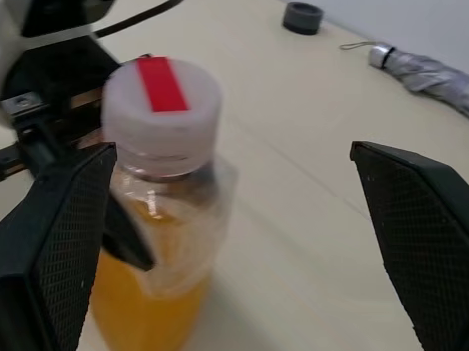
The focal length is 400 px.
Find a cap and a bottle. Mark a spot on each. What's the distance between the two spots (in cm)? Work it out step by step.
Cap: at (160, 142), depth ≈ 12.5 cm
Bottle: at (162, 102), depth ≈ 12.9 cm
Offset in the image plane ≈ 1.3 cm
Depth offset = 12.9 - 12.5 = 0.4 cm
Total distance = √(offset in the image plane² + depth offset²) = √(1.3² + 0.4²) = 1.4 cm
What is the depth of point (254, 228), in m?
0.303
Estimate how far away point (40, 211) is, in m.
0.067
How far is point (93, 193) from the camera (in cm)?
8.6
